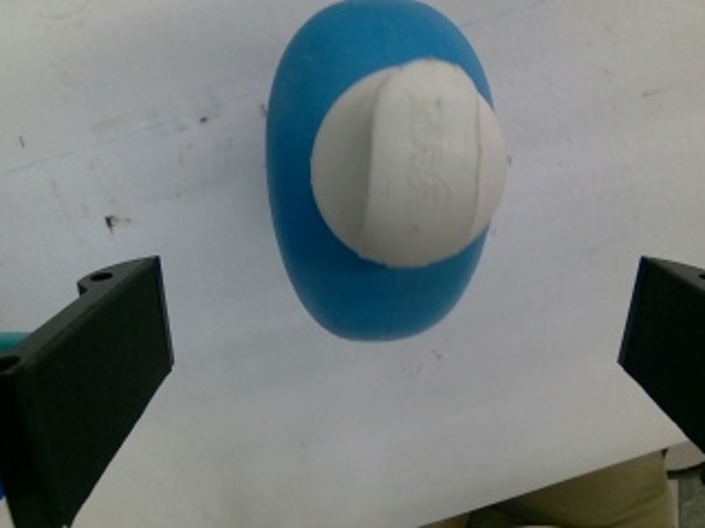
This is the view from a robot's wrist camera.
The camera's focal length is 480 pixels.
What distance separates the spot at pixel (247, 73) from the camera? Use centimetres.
Roughly 24.7 centimetres.

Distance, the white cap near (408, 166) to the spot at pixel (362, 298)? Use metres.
Roughly 0.041 metres.

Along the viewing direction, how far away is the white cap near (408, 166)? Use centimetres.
Roughly 7.1 centimetres.

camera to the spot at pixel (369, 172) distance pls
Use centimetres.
Roughly 7.3 centimetres.

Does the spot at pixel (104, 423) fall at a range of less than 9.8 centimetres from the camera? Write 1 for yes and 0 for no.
1

